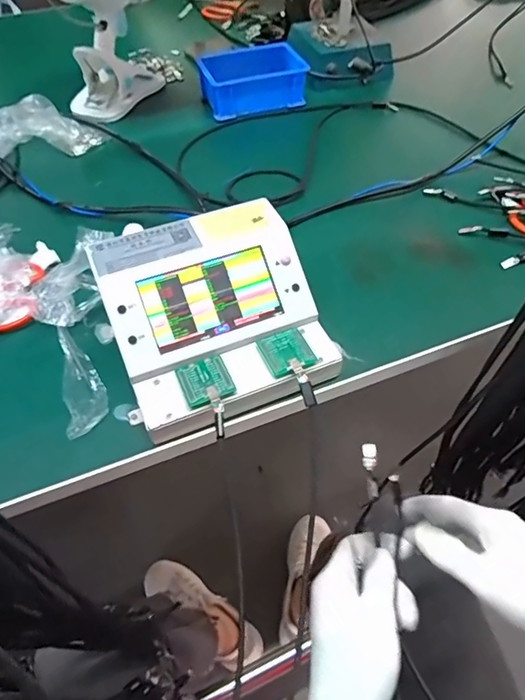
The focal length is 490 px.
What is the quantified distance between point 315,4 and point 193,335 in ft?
2.256

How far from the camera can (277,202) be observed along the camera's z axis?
1.937 ft

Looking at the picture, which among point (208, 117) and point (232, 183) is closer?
point (232, 183)

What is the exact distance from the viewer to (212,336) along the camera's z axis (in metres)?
0.413

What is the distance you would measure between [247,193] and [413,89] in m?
0.770

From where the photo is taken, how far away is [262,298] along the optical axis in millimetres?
427

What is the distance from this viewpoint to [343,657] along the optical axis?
32.2 cm

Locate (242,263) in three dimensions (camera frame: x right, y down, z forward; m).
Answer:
(-0.017, -0.074, 0.424)

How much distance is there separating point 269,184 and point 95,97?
12.92 inches

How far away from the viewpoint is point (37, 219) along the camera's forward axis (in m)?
0.583

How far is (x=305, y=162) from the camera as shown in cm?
64.1

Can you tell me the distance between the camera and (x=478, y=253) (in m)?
0.537

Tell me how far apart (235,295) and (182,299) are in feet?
0.149

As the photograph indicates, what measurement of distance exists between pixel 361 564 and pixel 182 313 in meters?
0.241

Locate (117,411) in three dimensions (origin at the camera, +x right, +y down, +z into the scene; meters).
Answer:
(-0.120, 0.052, 0.411)

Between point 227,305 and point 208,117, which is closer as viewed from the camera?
point 227,305

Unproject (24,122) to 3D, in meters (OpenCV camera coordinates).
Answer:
(-0.303, -0.290, 0.628)

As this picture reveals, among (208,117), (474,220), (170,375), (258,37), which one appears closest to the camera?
(170,375)

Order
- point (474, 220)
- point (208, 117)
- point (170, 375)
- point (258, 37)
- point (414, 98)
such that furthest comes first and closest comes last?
point (414, 98) → point (258, 37) → point (208, 117) → point (474, 220) → point (170, 375)

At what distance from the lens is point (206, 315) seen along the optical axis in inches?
16.32

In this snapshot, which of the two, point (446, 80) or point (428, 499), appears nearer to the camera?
point (428, 499)

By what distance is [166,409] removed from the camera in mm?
384

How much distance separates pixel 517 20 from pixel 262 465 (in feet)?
3.364
